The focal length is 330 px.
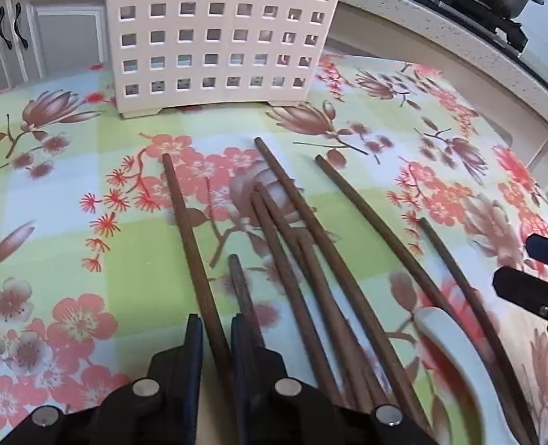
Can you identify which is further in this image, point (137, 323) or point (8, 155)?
point (8, 155)

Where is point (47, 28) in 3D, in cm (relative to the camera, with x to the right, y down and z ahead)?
(-47.2, -45.0, 50.1)

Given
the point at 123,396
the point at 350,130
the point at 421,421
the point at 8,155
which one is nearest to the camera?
the point at 123,396

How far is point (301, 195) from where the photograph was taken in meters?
0.19

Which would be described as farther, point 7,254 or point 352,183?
point 352,183

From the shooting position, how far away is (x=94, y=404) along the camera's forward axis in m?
0.10

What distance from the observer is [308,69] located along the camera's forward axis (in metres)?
0.22

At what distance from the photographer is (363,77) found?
1.060 feet

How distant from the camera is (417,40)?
0.37 m

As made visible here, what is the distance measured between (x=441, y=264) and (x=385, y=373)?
83 millimetres

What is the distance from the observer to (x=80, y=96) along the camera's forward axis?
20.4 centimetres

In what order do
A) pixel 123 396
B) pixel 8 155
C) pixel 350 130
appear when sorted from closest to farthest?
1. pixel 123 396
2. pixel 8 155
3. pixel 350 130

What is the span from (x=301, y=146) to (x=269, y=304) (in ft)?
0.38

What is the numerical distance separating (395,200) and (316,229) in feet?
0.23

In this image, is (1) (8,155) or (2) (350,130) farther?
(2) (350,130)

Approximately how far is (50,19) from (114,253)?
695mm

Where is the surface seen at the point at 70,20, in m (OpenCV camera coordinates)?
(-0.388, -0.430, 0.481)

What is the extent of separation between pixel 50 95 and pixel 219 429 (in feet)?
0.84

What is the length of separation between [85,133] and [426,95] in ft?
1.19

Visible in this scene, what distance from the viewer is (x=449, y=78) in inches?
15.75

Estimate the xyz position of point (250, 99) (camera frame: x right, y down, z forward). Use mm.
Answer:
(-14, -88, 223)

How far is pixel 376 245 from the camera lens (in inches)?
6.95

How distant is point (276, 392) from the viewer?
0.07m
